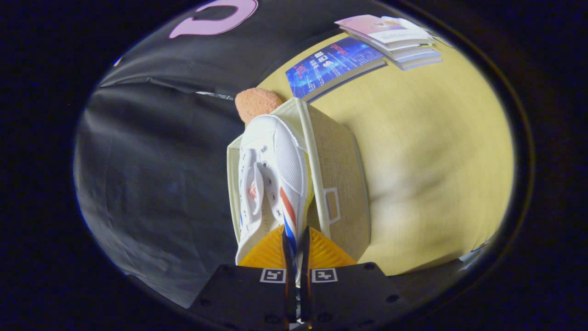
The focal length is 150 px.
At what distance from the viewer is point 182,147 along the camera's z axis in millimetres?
486

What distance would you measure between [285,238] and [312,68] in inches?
15.95

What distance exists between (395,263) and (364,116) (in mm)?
368

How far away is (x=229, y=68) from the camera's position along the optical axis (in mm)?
450

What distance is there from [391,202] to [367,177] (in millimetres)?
73

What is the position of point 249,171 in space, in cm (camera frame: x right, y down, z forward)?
(-5.5, 0.0, 16.6)

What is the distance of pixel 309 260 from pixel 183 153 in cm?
64.9

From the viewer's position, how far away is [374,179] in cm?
25.4

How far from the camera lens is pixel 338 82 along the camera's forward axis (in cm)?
26.6

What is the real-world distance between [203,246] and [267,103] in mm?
714

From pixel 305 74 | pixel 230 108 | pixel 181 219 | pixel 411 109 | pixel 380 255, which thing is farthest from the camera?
pixel 230 108

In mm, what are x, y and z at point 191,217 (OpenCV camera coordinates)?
(-464, 231, 510)

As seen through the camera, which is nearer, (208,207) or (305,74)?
(305,74)

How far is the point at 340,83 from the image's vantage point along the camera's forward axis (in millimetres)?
270

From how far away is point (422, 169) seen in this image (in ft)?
0.639

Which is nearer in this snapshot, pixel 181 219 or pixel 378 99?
pixel 378 99

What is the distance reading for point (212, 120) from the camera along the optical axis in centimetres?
57.1

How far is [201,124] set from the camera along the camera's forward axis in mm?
537

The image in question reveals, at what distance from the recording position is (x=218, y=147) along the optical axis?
587 mm

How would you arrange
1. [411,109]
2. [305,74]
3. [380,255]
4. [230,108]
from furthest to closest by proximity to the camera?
[230,108] > [305,74] > [380,255] > [411,109]

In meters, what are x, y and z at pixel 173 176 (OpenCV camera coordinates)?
(-0.512, 0.023, 0.467)
